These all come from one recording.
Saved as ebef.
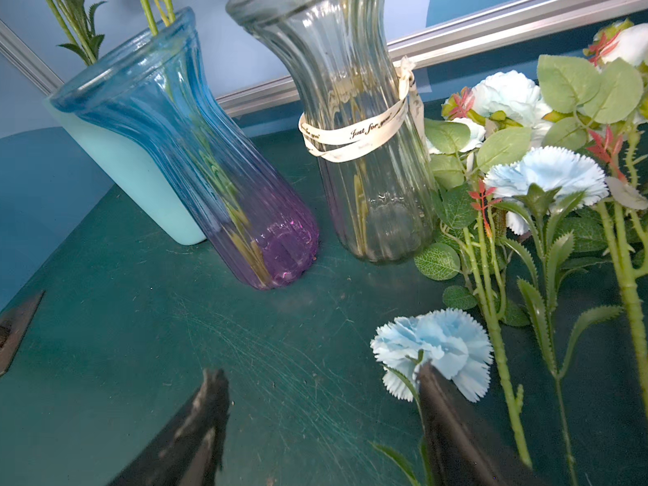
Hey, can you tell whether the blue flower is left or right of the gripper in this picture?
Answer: right
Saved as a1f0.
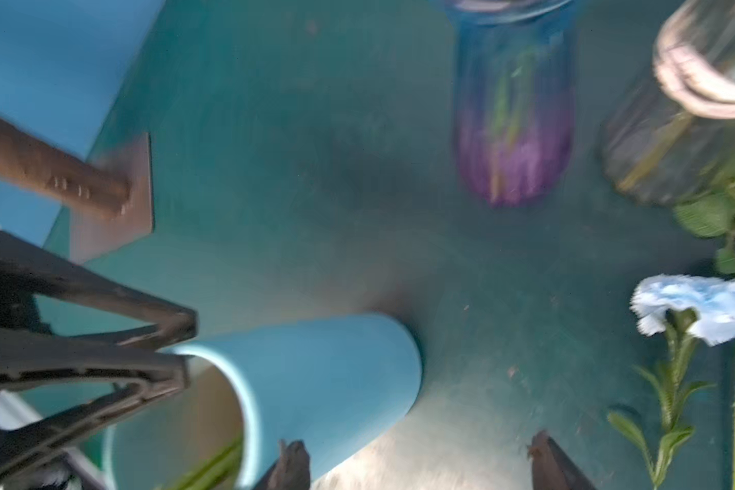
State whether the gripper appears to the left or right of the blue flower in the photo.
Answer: left
